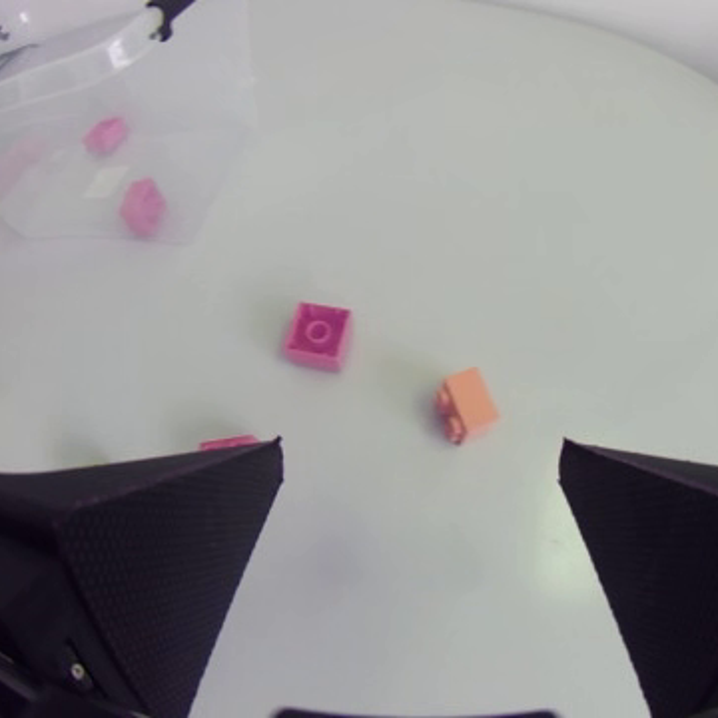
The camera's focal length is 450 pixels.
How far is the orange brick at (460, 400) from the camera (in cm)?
22.5
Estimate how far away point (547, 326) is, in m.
0.283
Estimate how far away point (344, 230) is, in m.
0.308
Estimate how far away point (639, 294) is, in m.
0.299
